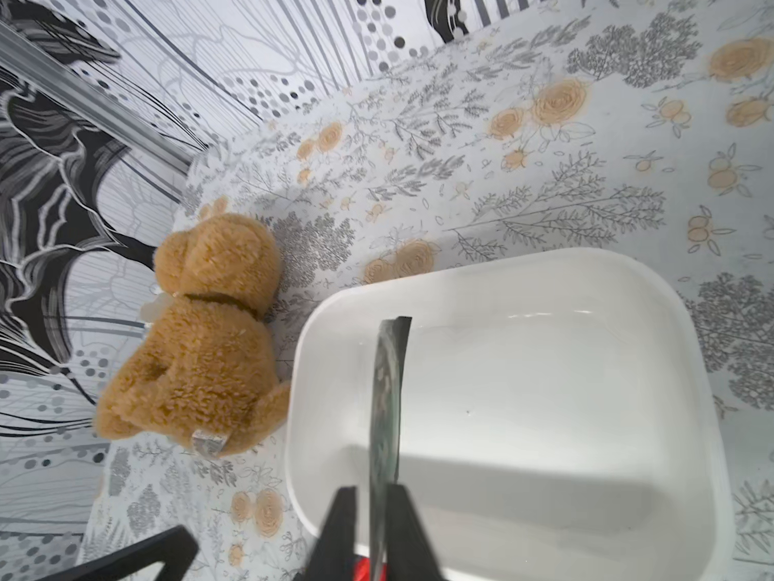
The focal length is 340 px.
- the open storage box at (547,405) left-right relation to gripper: right
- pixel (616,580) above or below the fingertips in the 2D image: below
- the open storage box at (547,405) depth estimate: 9.0 inches
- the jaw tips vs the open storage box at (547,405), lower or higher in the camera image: lower
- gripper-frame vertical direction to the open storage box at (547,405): down
